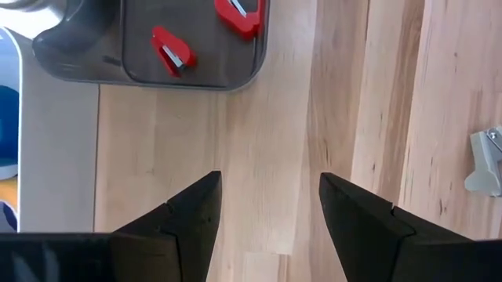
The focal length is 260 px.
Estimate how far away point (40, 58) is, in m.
0.150
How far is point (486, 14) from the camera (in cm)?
20.7
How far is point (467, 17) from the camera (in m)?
0.208
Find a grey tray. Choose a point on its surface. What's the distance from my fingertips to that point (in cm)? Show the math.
Where the fingertips would meet: pixel (276, 188), depth: about 11.0 cm
Grey tray: pixel (95, 49), depth: about 21.3 cm
Ahead = object depth - fingertip depth = 21.3 - 11.0 = 10.3 cm
Right of the fingertips: about -14.3 cm
Down from the fingertips: about -9.9 cm
Total distance = sqrt(ahead^2 + right^2 + down^2) = sqrt(10.3^2 + (-14.3)^2 + (-9.9)^2) = 20.2 cm
